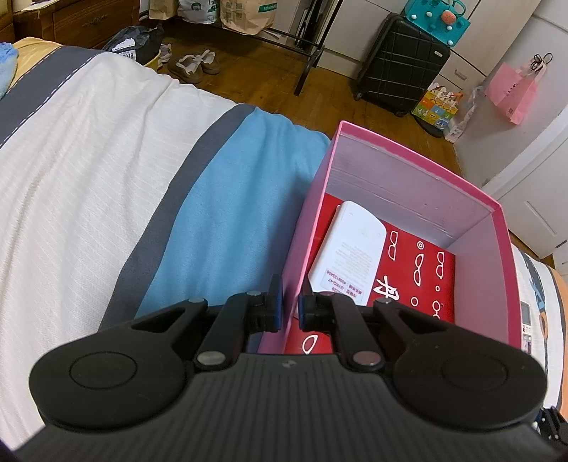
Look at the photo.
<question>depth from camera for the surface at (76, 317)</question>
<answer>About 15.8 centimetres</answer>
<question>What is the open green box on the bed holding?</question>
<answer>The open box is pink, not green, and it holds a white object with rounded corners and a red item with white designs.</answer>
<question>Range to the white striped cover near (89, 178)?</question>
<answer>About 21.9 centimetres</answer>
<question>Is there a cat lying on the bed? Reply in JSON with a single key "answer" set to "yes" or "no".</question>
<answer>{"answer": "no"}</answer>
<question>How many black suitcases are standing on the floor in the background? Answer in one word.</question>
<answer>One</answer>
